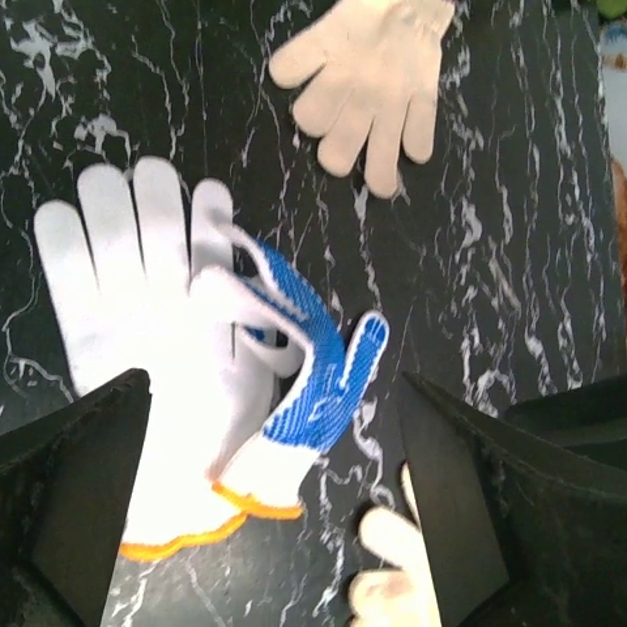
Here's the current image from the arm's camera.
A person stands across from the camera looking straight at it. To that person, is the blue glove at (260,480) on the left or right side of the cream glove at (372,51)?
right
In a horizontally flipped copy of this image, which side of the blue glove at (260,480) would the cream glove at (372,51) be on, right or left?
left
Sorting by position in the frame with the lowest in the image listed first, which of the cream glove at (372,51) or the blue glove at (260,480) comes first?
the blue glove
